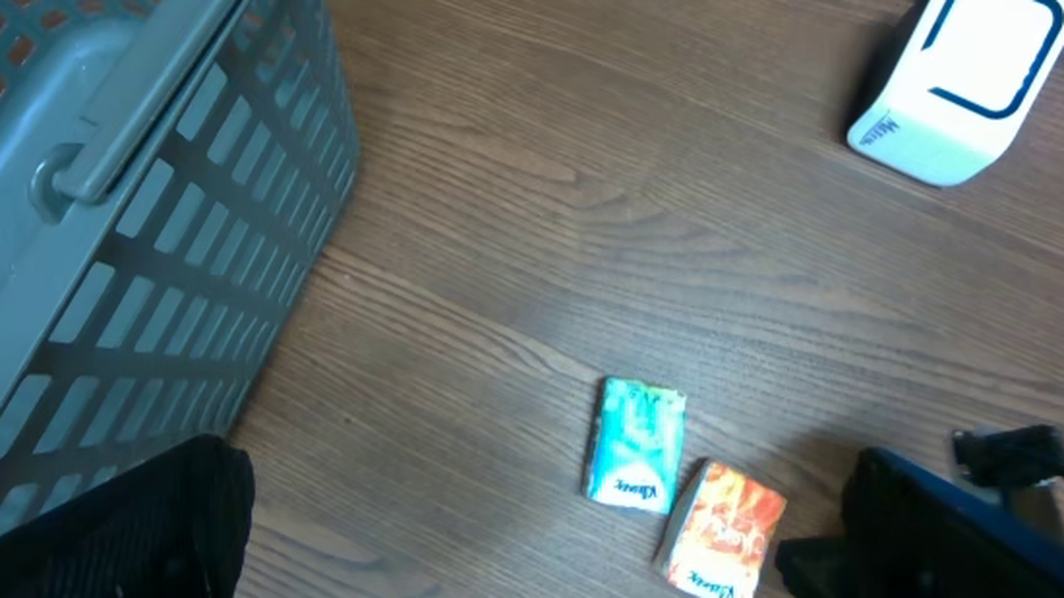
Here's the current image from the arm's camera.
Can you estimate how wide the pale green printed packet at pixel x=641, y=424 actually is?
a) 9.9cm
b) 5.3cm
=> b)
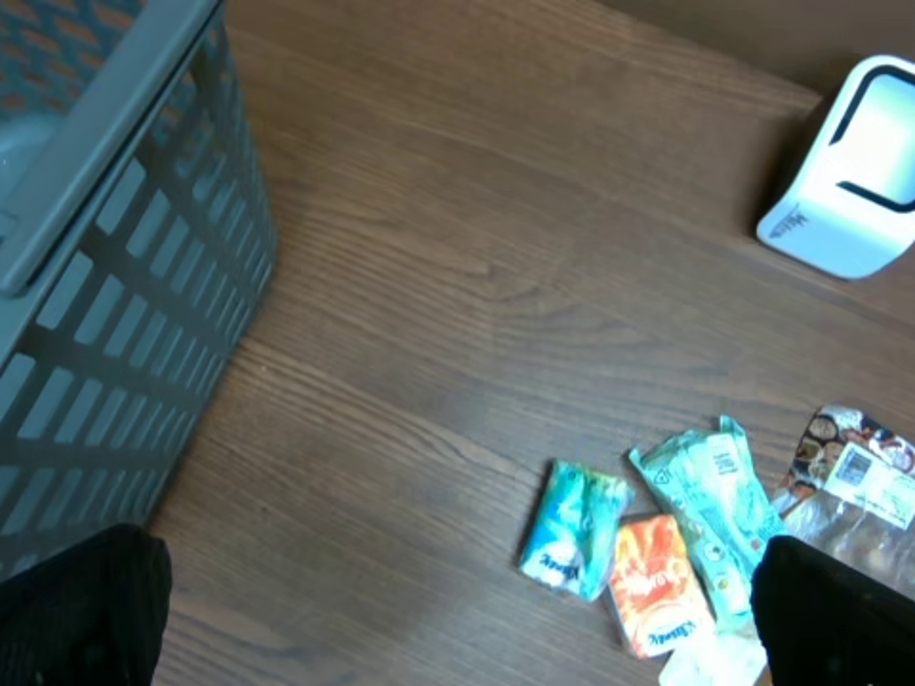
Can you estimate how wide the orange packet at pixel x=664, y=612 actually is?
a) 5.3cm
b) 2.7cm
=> a)
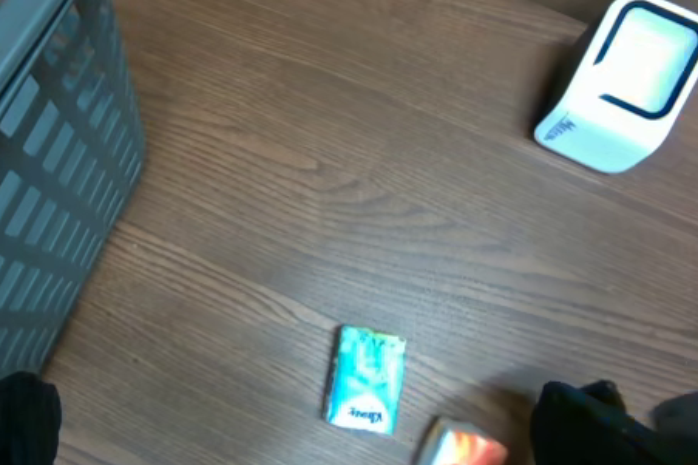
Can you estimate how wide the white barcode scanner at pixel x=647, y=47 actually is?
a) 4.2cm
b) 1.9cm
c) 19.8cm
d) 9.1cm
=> d)
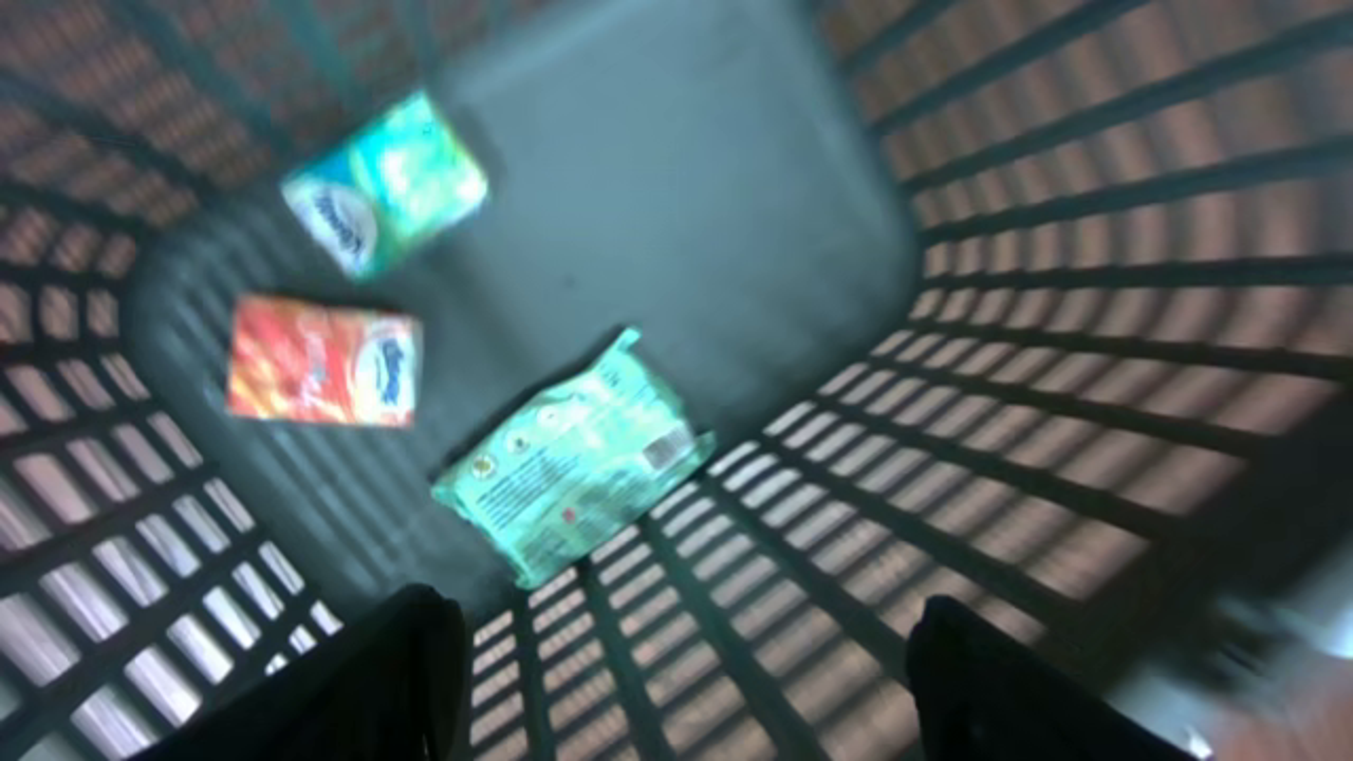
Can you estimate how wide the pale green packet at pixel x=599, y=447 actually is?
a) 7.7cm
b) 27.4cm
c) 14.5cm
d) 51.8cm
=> a)
